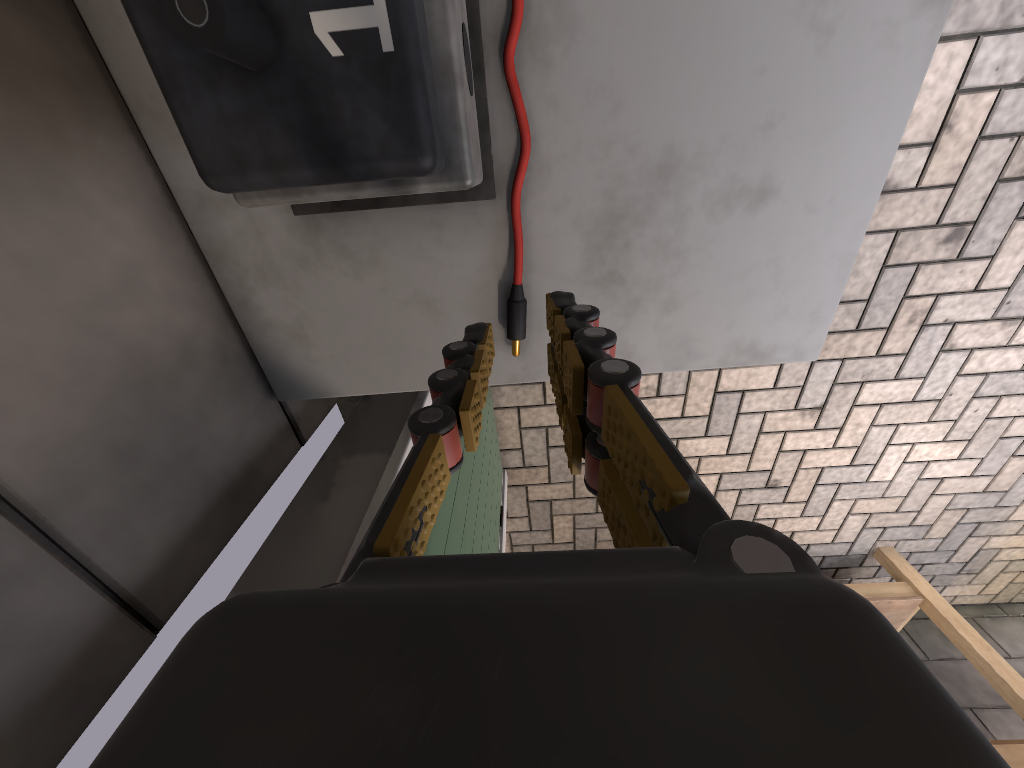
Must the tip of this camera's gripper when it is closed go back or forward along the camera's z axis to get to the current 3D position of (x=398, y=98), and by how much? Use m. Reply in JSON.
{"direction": "back", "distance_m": 0.020}

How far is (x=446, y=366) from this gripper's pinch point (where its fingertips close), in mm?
35

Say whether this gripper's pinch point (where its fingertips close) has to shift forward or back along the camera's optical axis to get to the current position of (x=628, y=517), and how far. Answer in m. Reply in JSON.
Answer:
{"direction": "back", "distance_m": 0.078}

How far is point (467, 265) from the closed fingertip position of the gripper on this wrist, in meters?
0.153

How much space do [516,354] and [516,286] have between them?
0.060 meters

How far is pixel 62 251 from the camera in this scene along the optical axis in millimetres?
207

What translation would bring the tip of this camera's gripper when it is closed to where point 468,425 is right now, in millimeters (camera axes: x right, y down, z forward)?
(-18, 28, -50)

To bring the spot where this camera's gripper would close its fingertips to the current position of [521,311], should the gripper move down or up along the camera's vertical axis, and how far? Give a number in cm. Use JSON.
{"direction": "up", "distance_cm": 4.5}

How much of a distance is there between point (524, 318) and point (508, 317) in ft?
0.044

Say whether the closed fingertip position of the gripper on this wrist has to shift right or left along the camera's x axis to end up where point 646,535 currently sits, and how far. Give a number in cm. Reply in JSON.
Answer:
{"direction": "right", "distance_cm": 2.8}

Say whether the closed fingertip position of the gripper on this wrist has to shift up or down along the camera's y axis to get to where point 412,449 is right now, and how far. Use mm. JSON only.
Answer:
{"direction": "down", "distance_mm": 33}

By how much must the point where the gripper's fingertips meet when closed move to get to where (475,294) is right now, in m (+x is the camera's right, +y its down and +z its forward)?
(-0.035, -0.061, 0.135)

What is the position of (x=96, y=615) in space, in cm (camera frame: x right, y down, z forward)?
(-24.2, 13.5, 21.0)

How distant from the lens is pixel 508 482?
1588mm

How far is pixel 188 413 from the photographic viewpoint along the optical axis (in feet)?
0.902

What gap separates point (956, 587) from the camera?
6.416 feet

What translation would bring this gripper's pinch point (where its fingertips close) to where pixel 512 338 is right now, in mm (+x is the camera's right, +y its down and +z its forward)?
(-4, -25, 138)

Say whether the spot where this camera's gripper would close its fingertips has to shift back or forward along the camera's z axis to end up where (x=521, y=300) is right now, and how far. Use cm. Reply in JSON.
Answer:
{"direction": "forward", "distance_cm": 12.3}

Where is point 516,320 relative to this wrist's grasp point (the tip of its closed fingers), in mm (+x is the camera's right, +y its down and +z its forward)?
(0, -38, 129)

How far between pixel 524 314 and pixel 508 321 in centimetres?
1.5
